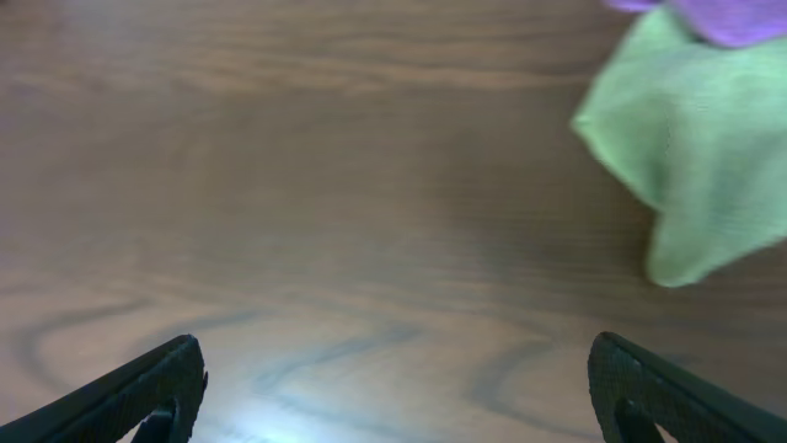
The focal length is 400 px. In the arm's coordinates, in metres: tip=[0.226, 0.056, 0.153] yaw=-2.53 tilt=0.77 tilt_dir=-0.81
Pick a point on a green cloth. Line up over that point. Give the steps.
Green cloth: at (681, 116)
Spot straight below the gripper: (428, 362)
Offset right in the picture ~ 0.147 m
Offset up in the picture ~ 0.130 m
Picture right, in the arm's axes = (cos(yaw), sin(yaw)) = (cos(-2.53), sin(-2.53)) = (-0.819, -0.574)
Picture up, in the arm's axes = (-sin(yaw), cos(yaw)) = (0.574, -0.819)
Move = offset right * picture right + offset up * picture up = 0.147 * (-0.819, -0.574) + 0.130 * (0.574, -0.819) = (-0.046, -0.191) m
New position = tip + move = (0.226, 0.056) + (-0.046, -0.191) = (0.180, -0.135) m
Length of the move = sqrt((-0.046)**2 + (-0.191)**2) = 0.196 m
Already lined up (within 0.02 m)? 0.196 >= 0.02, so no
